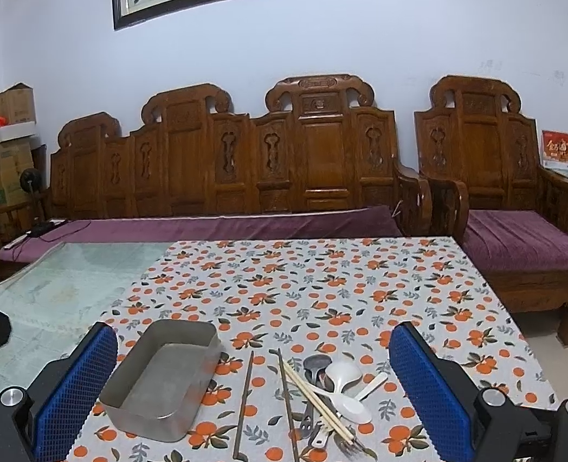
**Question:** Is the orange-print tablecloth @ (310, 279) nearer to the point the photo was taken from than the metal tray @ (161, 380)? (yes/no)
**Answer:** No.

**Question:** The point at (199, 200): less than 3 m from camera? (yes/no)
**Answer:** Yes.

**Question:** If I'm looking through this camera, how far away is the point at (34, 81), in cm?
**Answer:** 171.9 cm.

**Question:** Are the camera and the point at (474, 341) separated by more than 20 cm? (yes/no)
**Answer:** Yes.

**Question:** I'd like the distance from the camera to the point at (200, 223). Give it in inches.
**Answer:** 60.3 in.

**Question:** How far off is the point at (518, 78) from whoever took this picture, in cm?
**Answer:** 129.6 cm.

